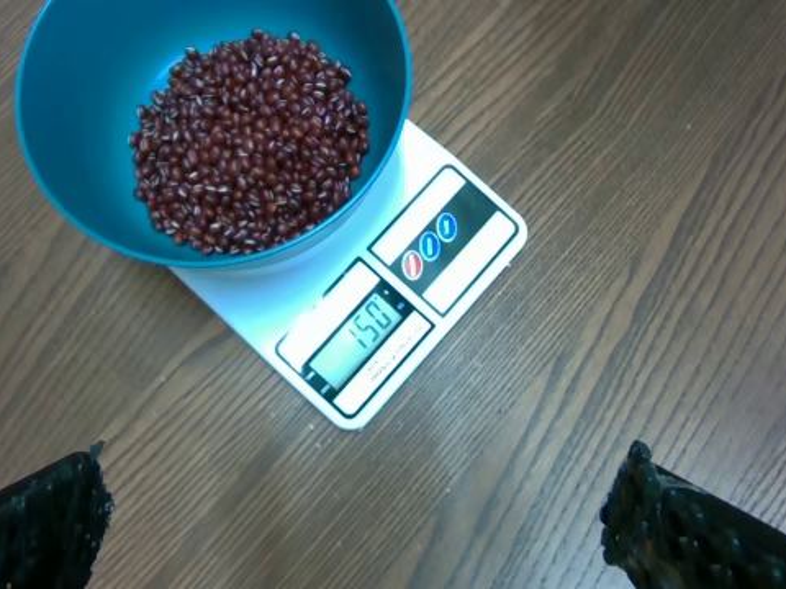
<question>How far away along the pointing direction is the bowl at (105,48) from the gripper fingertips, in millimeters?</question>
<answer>To be level with the bowl at (105,48), the gripper must still advance 215 mm.</answer>
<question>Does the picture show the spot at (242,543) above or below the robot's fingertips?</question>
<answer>The spot at (242,543) appears below the robot's fingertips in the picture.</answer>
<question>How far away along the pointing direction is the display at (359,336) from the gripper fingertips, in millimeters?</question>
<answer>To be level with the display at (359,336), the gripper must still advance 173 mm.</answer>
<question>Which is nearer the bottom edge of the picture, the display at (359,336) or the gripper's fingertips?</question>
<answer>The gripper's fingertips are nearer the bottom of the picture than the display at (359,336).</answer>
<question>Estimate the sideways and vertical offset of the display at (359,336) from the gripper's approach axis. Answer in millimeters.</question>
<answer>The sideways and vertical offset from the gripper's axis to the display at (359,336) is 4 mm left and 71 mm down.</answer>
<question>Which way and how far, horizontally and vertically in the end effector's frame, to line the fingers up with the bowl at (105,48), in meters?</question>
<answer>In the gripper's own frame, pointing the fingers straight at the bowl at (105,48) calls for a shift of 0.128 m left and 0.068 m up.</answer>
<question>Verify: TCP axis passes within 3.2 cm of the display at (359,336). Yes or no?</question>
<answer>no</answer>
